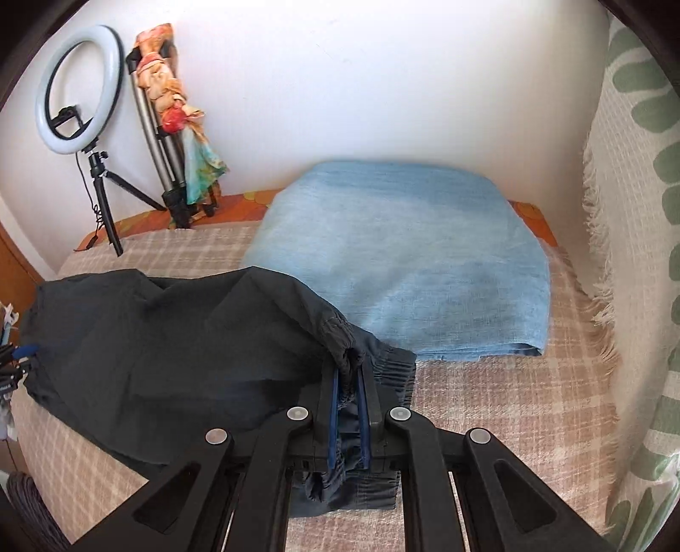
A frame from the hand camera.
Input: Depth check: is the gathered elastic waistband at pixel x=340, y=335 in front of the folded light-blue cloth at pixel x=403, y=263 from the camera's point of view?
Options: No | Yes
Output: Yes
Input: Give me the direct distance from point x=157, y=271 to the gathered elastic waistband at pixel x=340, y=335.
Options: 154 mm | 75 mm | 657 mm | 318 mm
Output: 318 mm
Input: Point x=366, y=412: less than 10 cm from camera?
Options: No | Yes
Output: Yes
